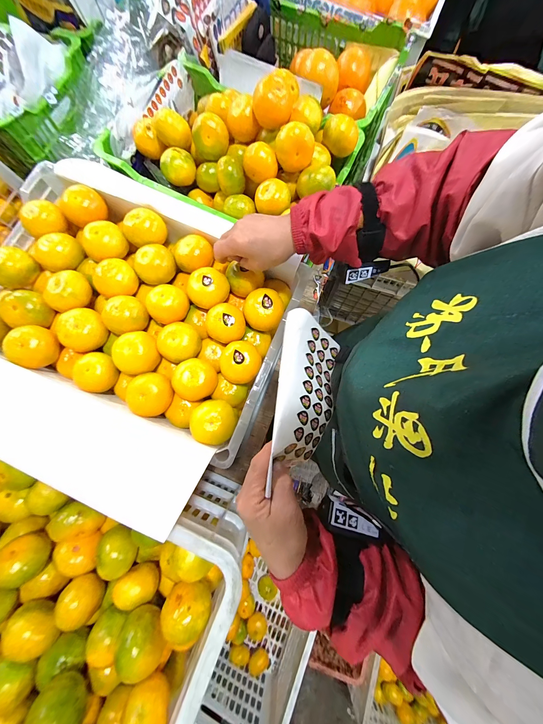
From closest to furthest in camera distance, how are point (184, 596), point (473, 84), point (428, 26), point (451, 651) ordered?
point (451, 651)
point (184, 596)
point (473, 84)
point (428, 26)

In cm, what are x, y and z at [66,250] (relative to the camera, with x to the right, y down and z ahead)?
(-35.0, -19.0, 42.5)

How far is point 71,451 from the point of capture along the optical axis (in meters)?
0.285

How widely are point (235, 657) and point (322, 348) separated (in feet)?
3.900

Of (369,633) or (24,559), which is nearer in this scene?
(369,633)

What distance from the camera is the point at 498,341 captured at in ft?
0.589

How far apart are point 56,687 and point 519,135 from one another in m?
0.788

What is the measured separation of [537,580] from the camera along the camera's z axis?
0.135 metres

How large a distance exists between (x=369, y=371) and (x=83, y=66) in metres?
0.989

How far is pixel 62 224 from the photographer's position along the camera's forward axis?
44.2 cm

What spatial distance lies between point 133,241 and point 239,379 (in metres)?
0.301

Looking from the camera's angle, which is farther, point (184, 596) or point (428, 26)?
point (428, 26)

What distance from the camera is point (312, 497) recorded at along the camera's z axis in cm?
120.3

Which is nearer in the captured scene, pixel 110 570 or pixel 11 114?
pixel 110 570

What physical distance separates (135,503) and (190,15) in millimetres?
928

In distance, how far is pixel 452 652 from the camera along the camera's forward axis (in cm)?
16.6

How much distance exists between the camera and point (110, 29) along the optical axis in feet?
1.797

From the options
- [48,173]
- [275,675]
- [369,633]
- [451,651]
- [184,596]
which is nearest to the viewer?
[451,651]

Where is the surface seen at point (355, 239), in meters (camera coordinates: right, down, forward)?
(0.108, -0.156, 0.319)

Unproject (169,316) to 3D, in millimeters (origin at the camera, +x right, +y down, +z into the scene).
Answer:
(-165, -74, 403)

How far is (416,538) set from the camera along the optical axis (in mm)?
194

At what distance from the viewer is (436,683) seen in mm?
175

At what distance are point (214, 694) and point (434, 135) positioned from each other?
5.243 ft
